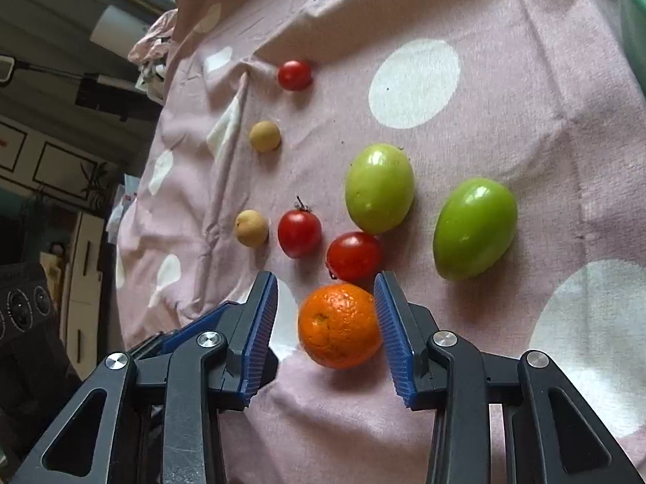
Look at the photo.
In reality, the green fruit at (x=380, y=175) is 1.4 inches wide.
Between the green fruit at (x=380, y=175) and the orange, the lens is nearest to the orange.
